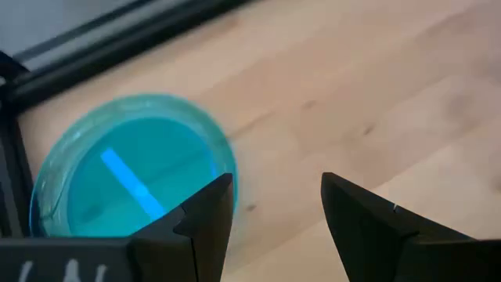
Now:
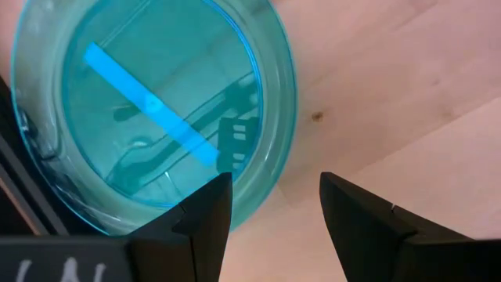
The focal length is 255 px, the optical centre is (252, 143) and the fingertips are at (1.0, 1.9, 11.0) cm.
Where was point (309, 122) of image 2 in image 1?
[245, 212]
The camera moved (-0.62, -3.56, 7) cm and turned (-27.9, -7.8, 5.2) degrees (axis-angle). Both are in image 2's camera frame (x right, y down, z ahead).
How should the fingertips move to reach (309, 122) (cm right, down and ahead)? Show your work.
Match in image 1: (245, 212)
Lens distortion: small
With the camera's turn undone = (245, 212) rotated by (27.9, 7.8, -5.2) degrees = (281, 84)
Disparity in y = 84 - 122 = -38 px
Pixels from centre = 84 - 143 = -59 px
Depth = (focal length * move down - pixels from centre * move ahead) / disparity = (255 * (-3.56) - (-59) * 7) / (-38) = (-907.8 - (-413)) / (-38) = -494.8 / (-38) = 13.0 cm
Right of the camera = (x - centre x) * depth / focal length = (309 - 252) * 13.0 / 255 = 2.9 cm
Down from the camera = (y - centre y) * depth / focal length = (122 - 143) * 13.0 / 255 = -1.1 cm
Offset = (right, down, depth) - fingertips = (2.9, -1.1, 13.0) - (1.0, 1.9, 11.0) = (1.9, -3.0, 2.0) cm
Would closing now pinch that exact spot? no
